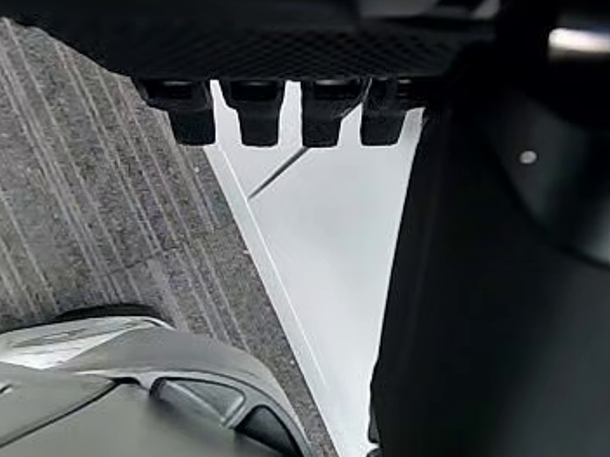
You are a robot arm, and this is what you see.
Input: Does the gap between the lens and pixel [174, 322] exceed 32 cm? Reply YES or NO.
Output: YES
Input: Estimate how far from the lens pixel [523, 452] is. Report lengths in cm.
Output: 4.8 cm
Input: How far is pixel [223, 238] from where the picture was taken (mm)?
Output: 590 mm
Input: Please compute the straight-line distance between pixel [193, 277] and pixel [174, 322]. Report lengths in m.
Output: 0.054 m
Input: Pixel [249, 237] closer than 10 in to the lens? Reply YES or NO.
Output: NO
